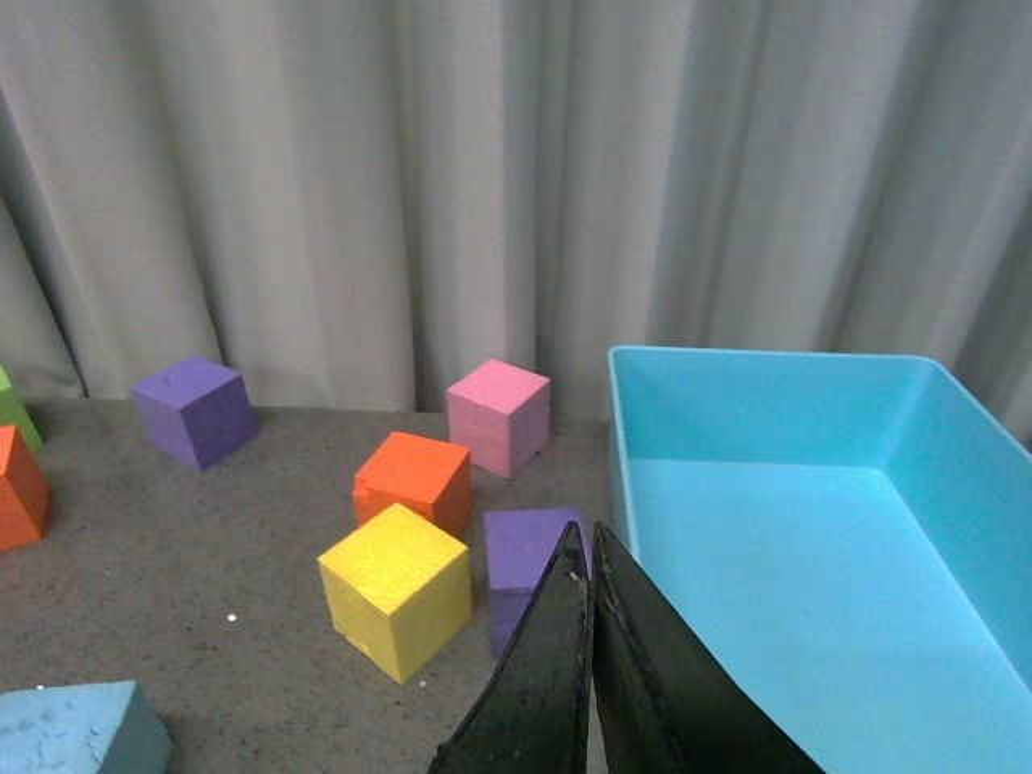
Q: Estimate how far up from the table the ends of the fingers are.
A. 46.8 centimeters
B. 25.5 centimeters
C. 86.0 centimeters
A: B
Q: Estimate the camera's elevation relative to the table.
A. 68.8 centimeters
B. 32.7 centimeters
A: B
